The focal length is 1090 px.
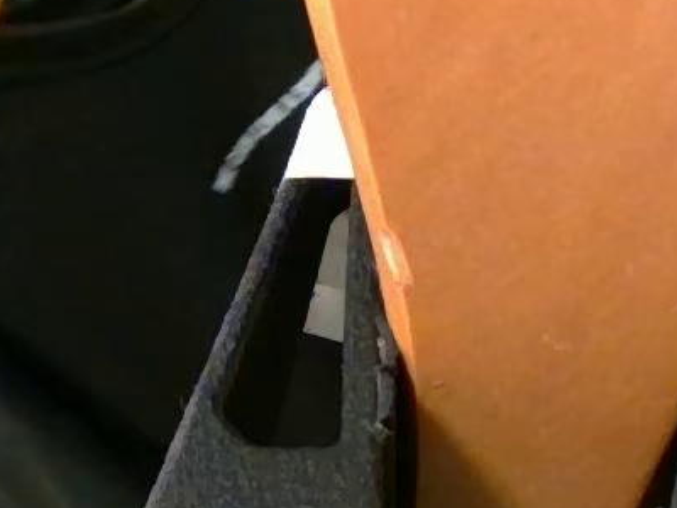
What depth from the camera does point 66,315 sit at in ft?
1.797

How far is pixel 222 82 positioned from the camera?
0.542m

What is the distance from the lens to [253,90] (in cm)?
54.8

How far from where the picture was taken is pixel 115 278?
1.818 ft

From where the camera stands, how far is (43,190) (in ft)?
1.732
